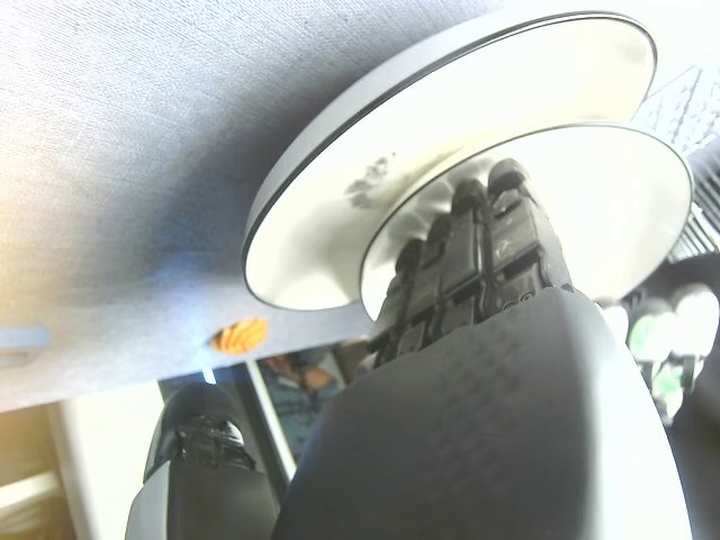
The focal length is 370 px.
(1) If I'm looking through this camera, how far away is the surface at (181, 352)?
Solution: About 10.5 in
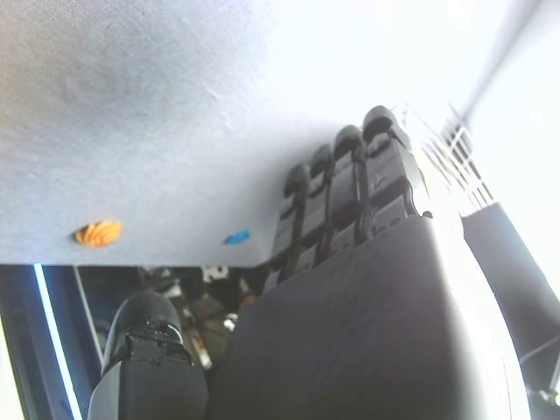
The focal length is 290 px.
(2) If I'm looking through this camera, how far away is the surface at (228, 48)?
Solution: About 7.2 in
